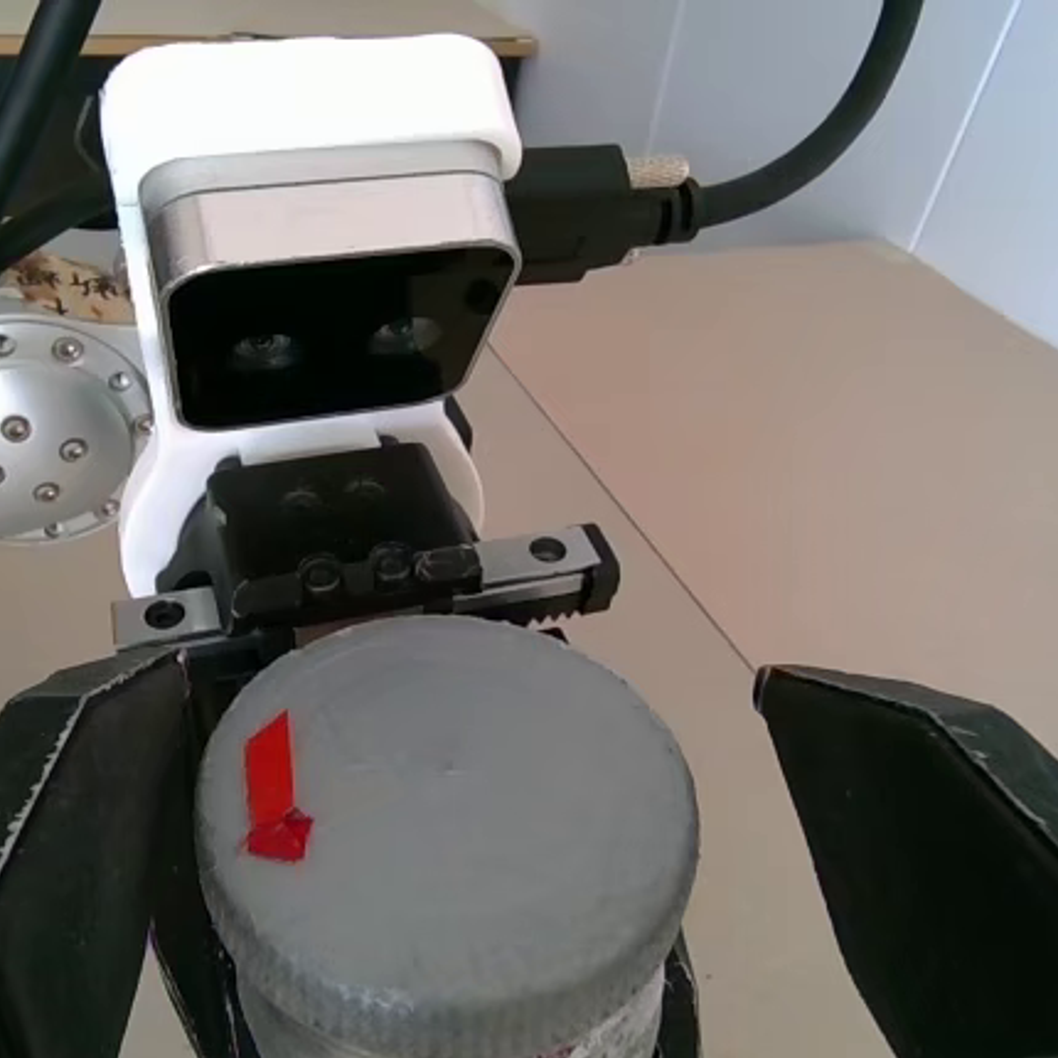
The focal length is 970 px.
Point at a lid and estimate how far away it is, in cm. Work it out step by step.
Pixel: (449, 827)
Edges: (198, 840), (695, 840)
Span in the image = 695 - 198 = 497 px
Physical span ≈ 4.4 cm
Distance = focal length · physical span / span in the image = 970 · 4.4 / 497 = 8.6 cm
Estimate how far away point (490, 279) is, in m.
0.113
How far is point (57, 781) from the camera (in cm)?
6.8
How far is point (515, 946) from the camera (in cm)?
7.6
